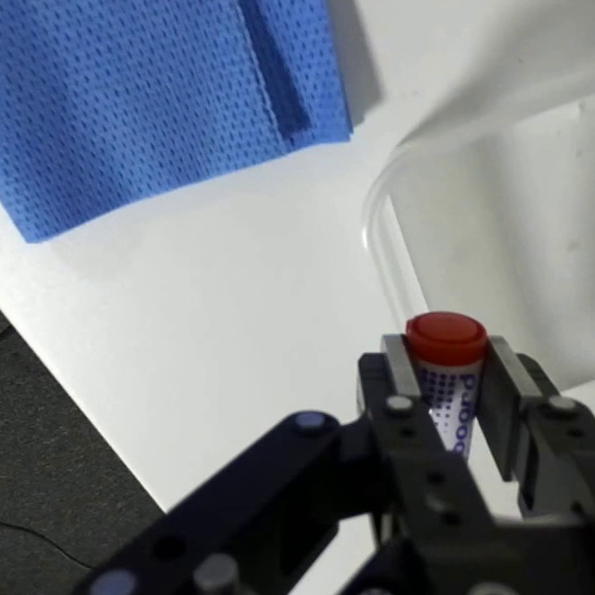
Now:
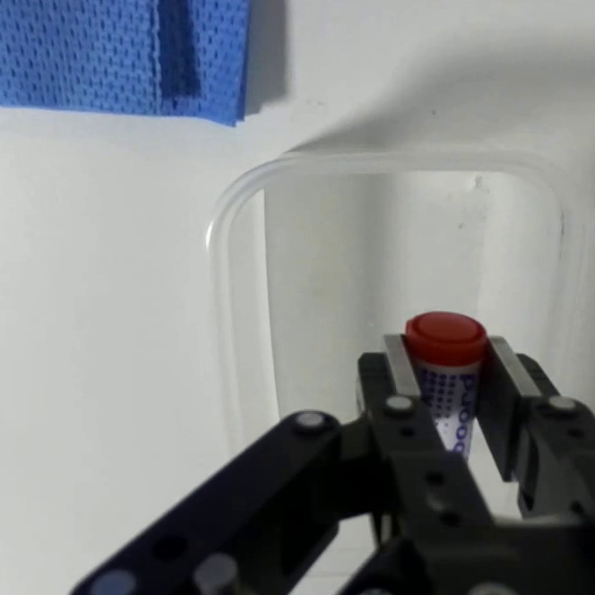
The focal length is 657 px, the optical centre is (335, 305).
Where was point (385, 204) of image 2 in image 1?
[500, 160]
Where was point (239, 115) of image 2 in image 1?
[350, 129]
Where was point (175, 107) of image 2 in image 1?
[293, 144]
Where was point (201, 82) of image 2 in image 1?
[309, 115]
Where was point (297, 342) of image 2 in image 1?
[457, 312]
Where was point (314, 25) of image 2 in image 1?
[390, 27]
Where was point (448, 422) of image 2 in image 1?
moved
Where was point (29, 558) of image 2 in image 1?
hidden
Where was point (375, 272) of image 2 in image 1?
[509, 225]
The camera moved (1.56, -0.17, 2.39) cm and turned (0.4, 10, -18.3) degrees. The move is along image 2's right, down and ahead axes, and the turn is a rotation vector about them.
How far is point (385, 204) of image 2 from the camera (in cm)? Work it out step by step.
In image 1: (500, 160)
Lens distortion: small
Corrected for the turn = (500, 160) rotated by (-0.4, -10, 18.3) degrees = (419, 209)
Parallax in x = 419 − 385 = 34 px
Pixels from centre = 419 − 335 = 84 px
Depth = (focal length × move right − pixels from centre × move ahead) / parallax = (657 × 1.56 − 84 × 2.39) / 34 = (1024.92 − 200.76) / 34 = 824.16 / 34 = 24.2 cm
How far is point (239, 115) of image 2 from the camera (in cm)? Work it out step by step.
In image 1: (350, 129)
Lens distortion: small
Corrected for the turn = (350, 129) rotated by (-0.4, -10, 18.3) degrees = (291, 129)
Parallax in x = 291 − 239 = 52 px
Pixels from centre = 291 − 335 = -44 px
Depth = (focal length × move right − pixels from centre × move ahead) / parallax = (657 × 1.56 − (-44) × 2.39) / 52 = (1024.92 − (-105.16)) / 52 = 1130.08 / 52 = 21.7 cm
